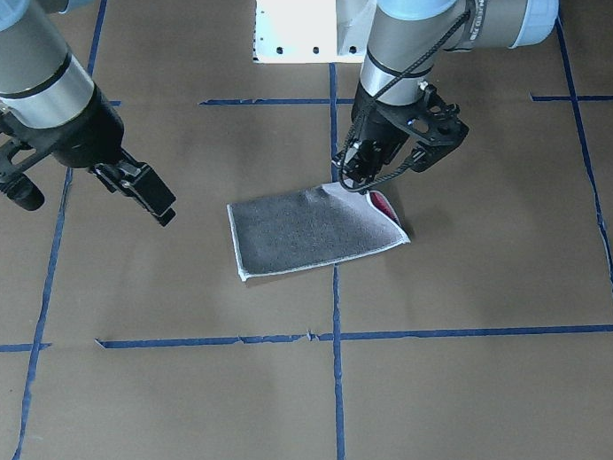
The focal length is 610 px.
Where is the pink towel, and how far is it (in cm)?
(325, 223), 88.9 cm
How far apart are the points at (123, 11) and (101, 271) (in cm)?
49.4
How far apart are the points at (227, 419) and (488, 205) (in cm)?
48.4
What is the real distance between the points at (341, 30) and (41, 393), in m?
0.713
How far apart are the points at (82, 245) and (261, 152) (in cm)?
29.2
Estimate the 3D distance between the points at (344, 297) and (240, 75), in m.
0.430
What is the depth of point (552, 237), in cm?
91.4
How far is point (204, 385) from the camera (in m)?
0.799
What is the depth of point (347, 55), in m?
1.021
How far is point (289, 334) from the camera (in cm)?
83.1
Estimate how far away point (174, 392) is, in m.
0.793
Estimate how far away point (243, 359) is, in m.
0.817
